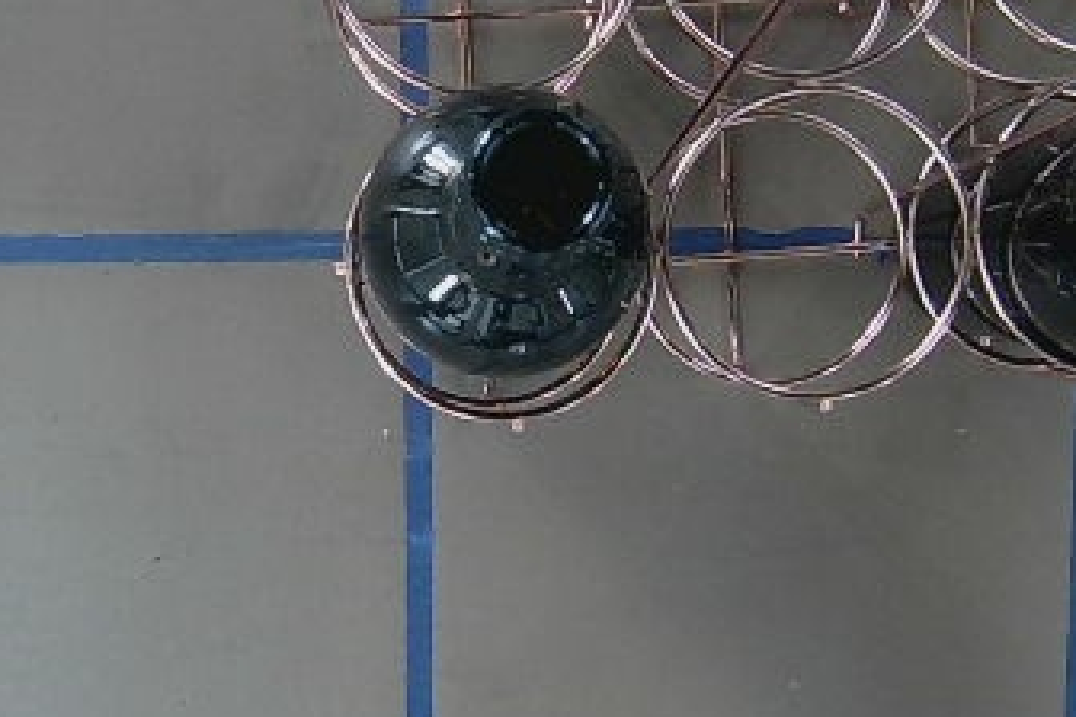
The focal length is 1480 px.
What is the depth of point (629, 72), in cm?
51.6
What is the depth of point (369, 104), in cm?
51.4
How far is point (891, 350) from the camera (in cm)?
52.5
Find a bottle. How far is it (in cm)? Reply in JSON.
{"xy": [501, 206], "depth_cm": 26.3}
